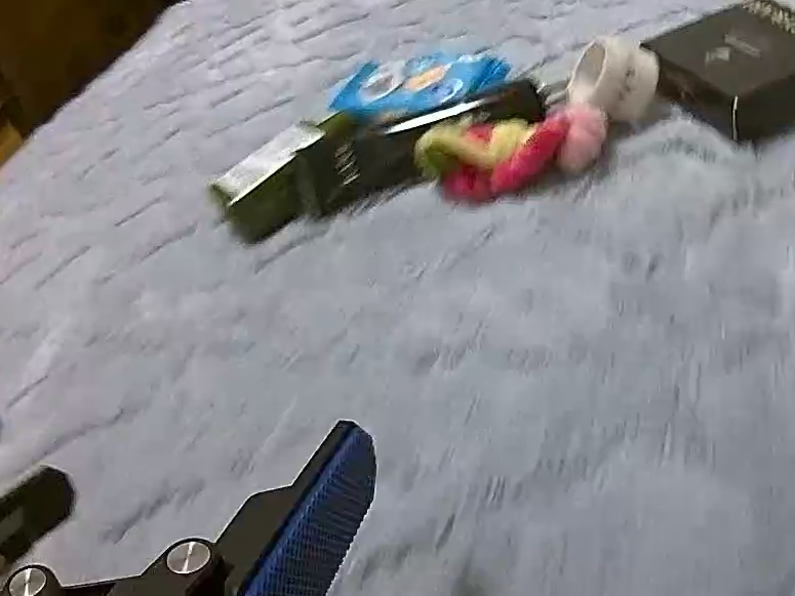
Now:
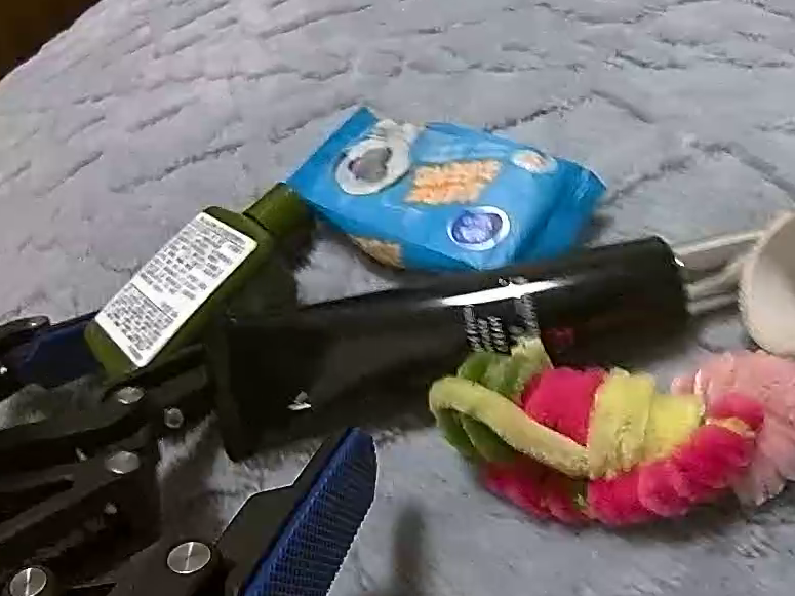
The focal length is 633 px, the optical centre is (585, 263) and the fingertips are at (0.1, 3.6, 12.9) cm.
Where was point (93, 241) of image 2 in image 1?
[201, 164]
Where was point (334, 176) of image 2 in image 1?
[358, 95]
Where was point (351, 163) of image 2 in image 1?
[367, 87]
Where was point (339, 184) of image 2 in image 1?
[361, 98]
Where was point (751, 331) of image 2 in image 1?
[571, 102]
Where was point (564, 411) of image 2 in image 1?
[478, 138]
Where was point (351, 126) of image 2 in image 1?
[364, 71]
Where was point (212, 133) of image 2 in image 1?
[274, 95]
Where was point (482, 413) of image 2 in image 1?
[442, 142]
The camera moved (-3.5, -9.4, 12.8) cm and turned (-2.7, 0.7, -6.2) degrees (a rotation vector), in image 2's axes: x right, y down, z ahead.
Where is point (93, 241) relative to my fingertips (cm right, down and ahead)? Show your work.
In image 1: (201, 164)
Lens distortion: too large to triangulate
Estimated depth ~ 20.3 cm
Right of the camera ~ -20.4 cm
Down from the camera ~ -0.9 cm
Offset = (right, down, depth) - fingertips = (-20.4, -0.9, 20.3) - (0.1, 3.6, 12.9) = (-20.5, -4.5, 7.4) cm
Between the fingers? no
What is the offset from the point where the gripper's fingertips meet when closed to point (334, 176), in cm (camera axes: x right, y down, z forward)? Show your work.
In image 1: (358, 95)
Lens distortion: too large to triangulate
Estimated depth ~ 18.7 cm
Right of the camera ~ -7.9 cm
Down from the camera ~ -2.7 cm
Offset = (right, down, depth) - fingertips = (-7.9, -2.7, 18.7) - (0.1, 3.6, 12.9) = (-8.0, -6.3, 5.8) cm
Between the fingers? no
